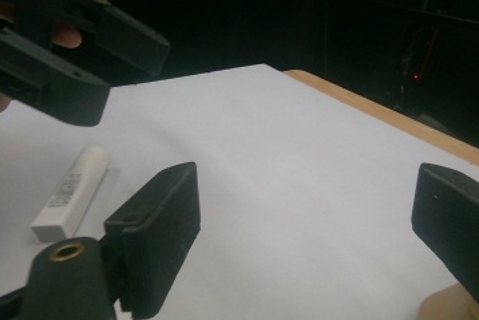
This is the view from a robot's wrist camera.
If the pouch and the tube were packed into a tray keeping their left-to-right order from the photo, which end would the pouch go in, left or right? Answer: right
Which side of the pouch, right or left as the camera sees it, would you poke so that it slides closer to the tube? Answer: right
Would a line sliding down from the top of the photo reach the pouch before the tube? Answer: no
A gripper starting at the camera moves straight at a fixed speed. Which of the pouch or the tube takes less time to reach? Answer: the pouch
